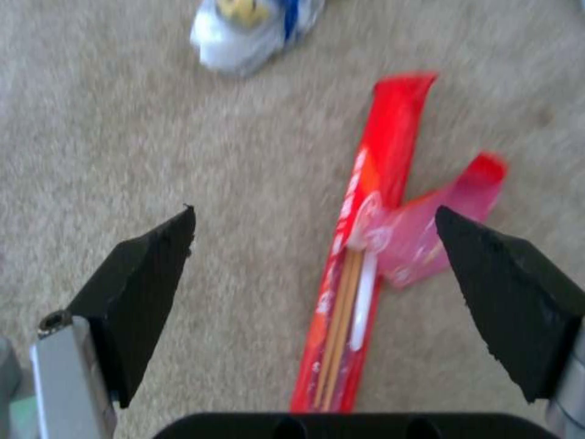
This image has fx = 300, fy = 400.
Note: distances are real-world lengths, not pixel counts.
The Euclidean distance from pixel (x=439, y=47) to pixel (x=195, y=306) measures 25.6 cm.
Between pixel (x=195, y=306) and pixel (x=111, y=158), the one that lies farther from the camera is pixel (x=111, y=158).
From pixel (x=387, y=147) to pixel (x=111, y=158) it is 24.5 cm.
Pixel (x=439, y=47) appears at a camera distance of 25.1 cm.
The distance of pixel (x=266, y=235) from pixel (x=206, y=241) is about 4.8 cm.
